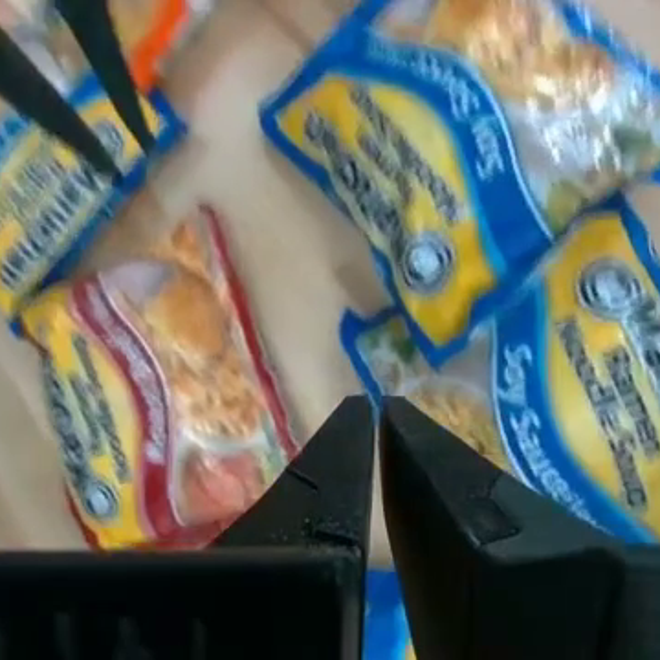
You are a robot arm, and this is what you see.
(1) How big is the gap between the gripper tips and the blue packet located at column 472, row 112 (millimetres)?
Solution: roughly 132 mm
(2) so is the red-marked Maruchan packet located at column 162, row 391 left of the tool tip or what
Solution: Yes.
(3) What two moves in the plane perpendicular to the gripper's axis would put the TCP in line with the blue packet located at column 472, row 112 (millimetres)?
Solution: The in-plane displacement from the gripper axis to the blue packet located at column 472, row 112 amounts to 37 mm to the right and 53 mm up.
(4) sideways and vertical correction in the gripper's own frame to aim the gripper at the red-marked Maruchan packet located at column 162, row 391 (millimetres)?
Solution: The in-plane displacement from the gripper axis to the red-marked Maruchan packet located at column 162, row 391 amounts to 82 mm to the left and 61 mm down.
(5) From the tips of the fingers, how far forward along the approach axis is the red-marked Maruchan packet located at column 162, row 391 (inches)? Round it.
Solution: The red-marked Maruchan packet located at column 162, row 391 is 5 in ahead.
